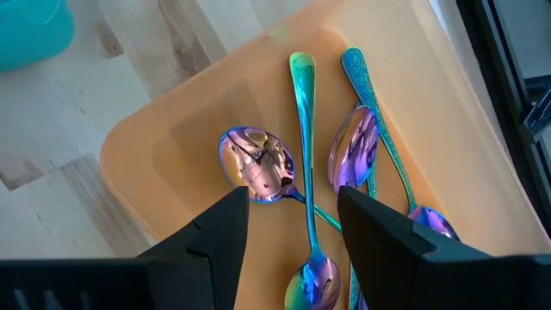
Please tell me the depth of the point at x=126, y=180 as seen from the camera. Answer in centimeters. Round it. 17 centimetres, roughly.
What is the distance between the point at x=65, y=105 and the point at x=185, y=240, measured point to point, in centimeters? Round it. Best guess: 15 centimetres.
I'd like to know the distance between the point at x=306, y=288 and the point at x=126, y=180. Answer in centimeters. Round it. Roughly 14 centimetres in a straight line.
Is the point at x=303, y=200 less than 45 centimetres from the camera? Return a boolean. true
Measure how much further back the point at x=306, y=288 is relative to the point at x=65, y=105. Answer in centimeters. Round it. 3 centimetres.
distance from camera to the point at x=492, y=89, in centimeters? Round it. It's about 26 centimetres away.
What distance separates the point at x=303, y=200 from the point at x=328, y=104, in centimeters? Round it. About 7 centimetres apart.
